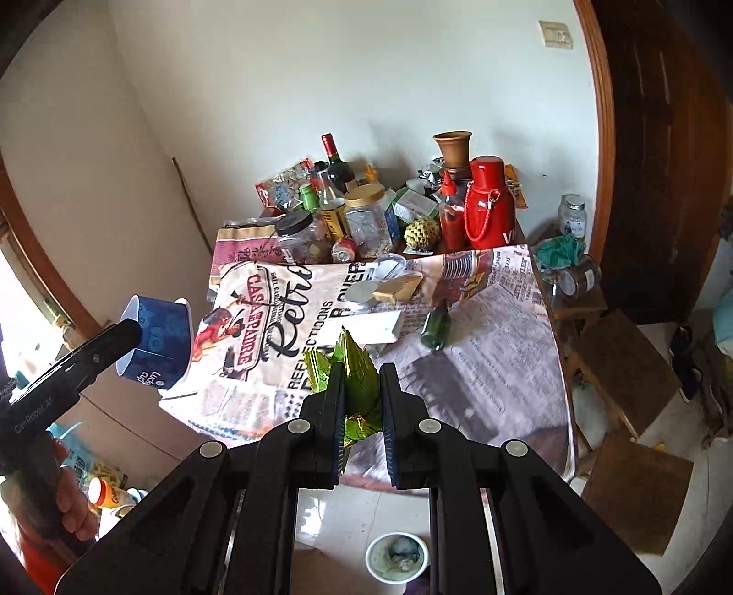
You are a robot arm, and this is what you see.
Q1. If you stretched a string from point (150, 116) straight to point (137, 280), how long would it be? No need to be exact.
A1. 70 cm

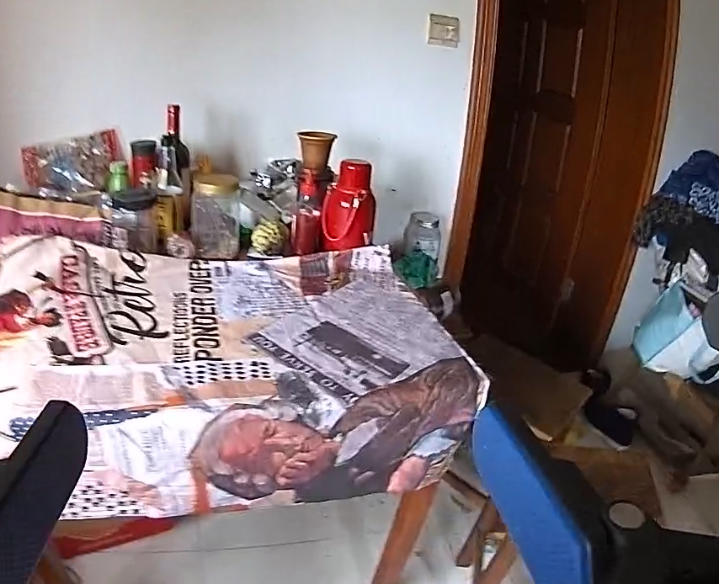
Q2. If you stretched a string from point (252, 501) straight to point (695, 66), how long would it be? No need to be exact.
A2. 203 cm

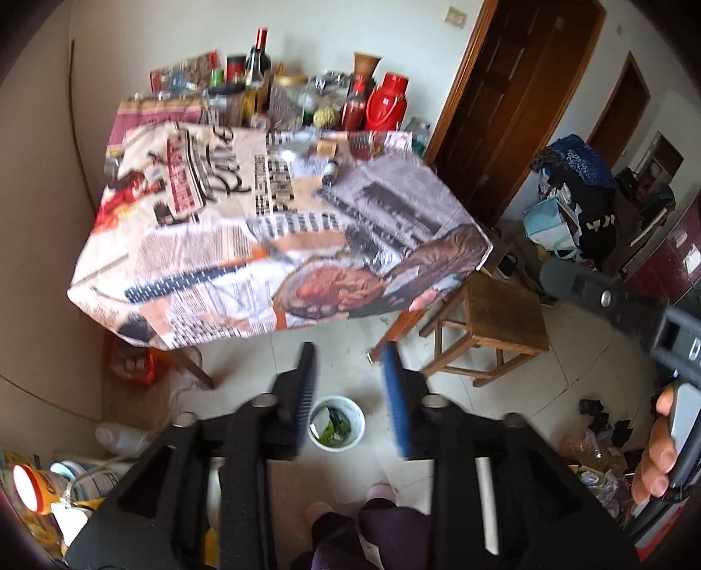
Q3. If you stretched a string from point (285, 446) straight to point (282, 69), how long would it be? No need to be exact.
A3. 90 cm

